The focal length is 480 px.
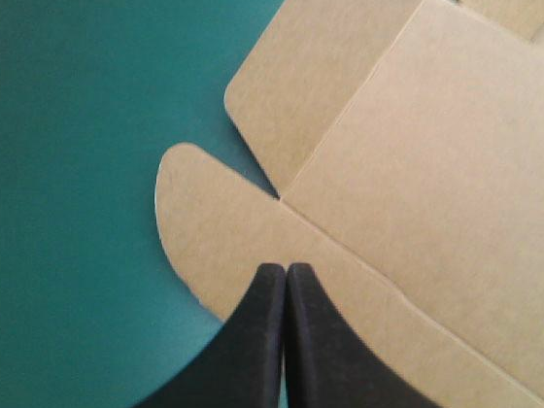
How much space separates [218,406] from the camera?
6.5 cm

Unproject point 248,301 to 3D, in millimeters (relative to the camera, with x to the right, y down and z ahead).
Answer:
(-5, 20, 99)

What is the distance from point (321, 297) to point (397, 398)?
35 mm

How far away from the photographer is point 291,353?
0.099 metres

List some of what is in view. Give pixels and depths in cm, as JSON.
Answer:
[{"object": "box", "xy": [446, 155], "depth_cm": 27.1}]

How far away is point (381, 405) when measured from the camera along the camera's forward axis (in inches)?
2.60

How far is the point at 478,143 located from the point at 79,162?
0.292m

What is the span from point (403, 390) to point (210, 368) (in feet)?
0.095

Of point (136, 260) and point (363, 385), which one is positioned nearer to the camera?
point (363, 385)

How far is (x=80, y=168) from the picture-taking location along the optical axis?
15.03 inches

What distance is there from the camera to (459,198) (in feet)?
0.878

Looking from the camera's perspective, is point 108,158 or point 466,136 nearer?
point 466,136

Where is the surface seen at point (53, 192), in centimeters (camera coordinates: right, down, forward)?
(-17.0, -0.9, 37.9)

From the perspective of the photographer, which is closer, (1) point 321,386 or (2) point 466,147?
(1) point 321,386

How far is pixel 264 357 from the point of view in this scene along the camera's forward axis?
80 mm

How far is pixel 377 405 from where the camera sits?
6.6 centimetres

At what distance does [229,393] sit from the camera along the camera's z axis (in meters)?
0.069
